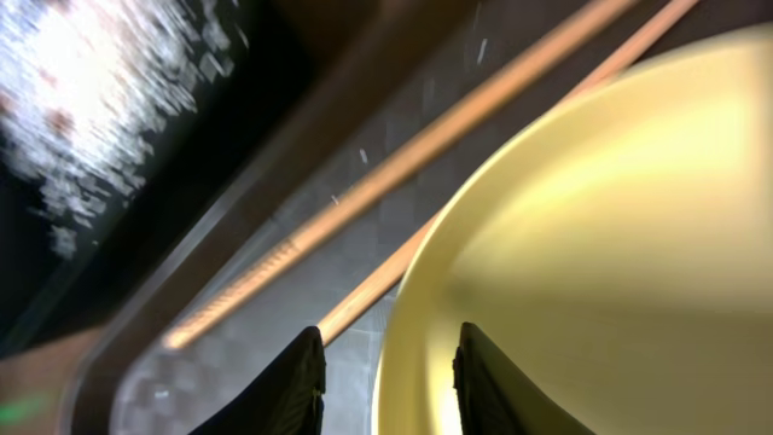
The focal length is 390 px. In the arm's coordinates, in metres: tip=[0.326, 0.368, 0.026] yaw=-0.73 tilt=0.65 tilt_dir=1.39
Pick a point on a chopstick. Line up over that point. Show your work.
Chopstick: pixel (377, 284)
Spot straight below the gripper: (416, 338)
Error right in the image ~ -0.015 m
Error up in the image ~ 0.016 m
Image right, in the arm's axes = (cos(yaw), sin(yaw)) = (cos(-0.73), sin(-0.73)) = (0.745, -0.667)
Image up, in the arm's axes = (-sin(yaw), cos(yaw)) = (0.667, 0.745)
Move = error right * image right + error up * image up = -0.015 * (0.745, -0.667) + 0.016 * (0.667, 0.745) = (-0.001, 0.022) m
New position = tip + move = (0.326, 0.368) + (-0.001, 0.022) = (0.325, 0.390) m
Length of the move = sqrt((-0.001)**2 + 0.022**2) = 0.022 m
Already lined up (within 0.02 m)? 0.022 >= 0.02, so no
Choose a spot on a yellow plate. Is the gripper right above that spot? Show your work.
Yellow plate: pixel (597, 251)
Spot straight below the gripper: (416, 338)
Error right in the image ~ 0.051 m
Error up in the image ~ 0.027 m
Image right, in the arm's axes = (cos(yaw), sin(yaw)) = (cos(-0.73), sin(-0.73)) = (0.745, -0.667)
Image up, in the arm's axes = (-sin(yaw), cos(yaw)) = (0.667, 0.745)
Move = error right * image right + error up * image up = 0.051 * (0.745, -0.667) + 0.027 * (0.667, 0.745) = (0.056, -0.014) m
New position = tip + move = (0.326, 0.368) + (0.056, -0.014) = (0.382, 0.354) m
Length of the move = sqrt(0.056**2 + (-0.014)**2) = 0.058 m
Lined up (within 0.02 m)? 0.058 >= 0.02, so no
